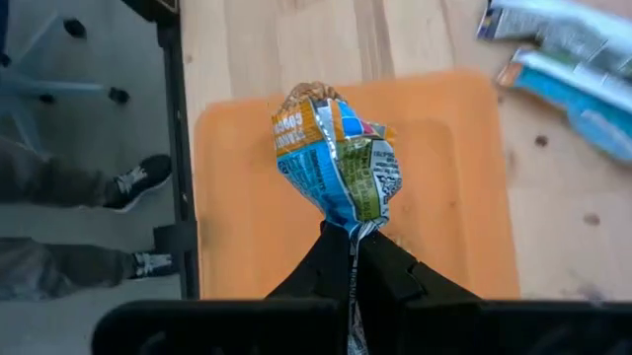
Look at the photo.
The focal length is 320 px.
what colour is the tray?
the tray is orange.
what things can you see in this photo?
snack wrappers, a tray, a table, a gripper, someone's legs and shoes, a chair base
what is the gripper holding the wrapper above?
the tray on the table
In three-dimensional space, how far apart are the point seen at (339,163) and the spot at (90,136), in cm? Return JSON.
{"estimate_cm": 154.2}
